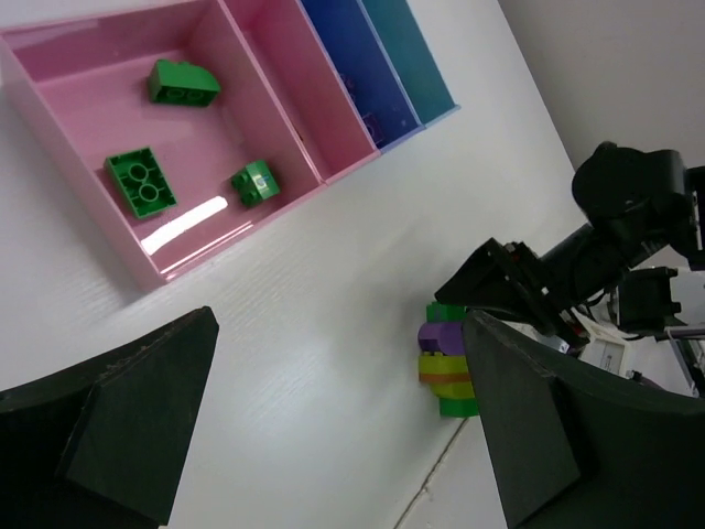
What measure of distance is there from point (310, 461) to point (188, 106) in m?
0.328

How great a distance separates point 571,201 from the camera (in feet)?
2.515

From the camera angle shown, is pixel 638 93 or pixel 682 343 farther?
pixel 682 343

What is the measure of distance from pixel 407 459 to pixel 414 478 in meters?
0.024

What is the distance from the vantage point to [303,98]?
0.422m

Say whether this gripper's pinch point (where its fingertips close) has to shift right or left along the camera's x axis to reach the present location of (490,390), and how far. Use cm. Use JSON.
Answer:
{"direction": "right", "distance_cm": 4.4}

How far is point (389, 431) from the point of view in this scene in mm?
443

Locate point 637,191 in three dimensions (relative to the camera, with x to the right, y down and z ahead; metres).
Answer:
(0.202, -0.053, 0.308)

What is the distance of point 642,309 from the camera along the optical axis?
1.737ft

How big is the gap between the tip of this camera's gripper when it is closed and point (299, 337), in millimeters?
258

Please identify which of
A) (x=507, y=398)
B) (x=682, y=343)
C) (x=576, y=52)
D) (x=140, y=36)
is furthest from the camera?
(x=682, y=343)

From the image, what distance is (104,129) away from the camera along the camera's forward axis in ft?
1.061

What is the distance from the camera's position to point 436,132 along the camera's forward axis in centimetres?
56.7

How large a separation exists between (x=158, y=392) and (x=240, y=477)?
28.0cm

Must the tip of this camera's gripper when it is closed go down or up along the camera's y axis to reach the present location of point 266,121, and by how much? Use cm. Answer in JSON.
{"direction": "up", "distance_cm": 13.7}

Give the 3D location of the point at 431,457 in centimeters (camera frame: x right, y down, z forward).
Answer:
(8.2, 21.2, 47.2)

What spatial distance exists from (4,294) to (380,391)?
323 mm

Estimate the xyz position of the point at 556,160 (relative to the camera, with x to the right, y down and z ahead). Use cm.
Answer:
(35.4, -18.5, 76.0)

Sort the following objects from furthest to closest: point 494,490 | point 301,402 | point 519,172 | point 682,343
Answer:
point 682,343, point 519,172, point 494,490, point 301,402

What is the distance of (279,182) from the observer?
0.387 m

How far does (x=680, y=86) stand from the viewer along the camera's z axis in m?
0.679

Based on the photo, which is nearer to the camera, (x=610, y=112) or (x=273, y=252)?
(x=273, y=252)

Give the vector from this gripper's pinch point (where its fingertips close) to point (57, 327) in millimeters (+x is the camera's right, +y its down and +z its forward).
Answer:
(-196, 24, 141)

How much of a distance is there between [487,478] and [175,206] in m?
0.460

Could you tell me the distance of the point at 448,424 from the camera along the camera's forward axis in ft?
1.625

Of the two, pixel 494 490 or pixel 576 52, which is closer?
pixel 494 490

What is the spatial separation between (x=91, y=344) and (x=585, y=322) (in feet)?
1.425
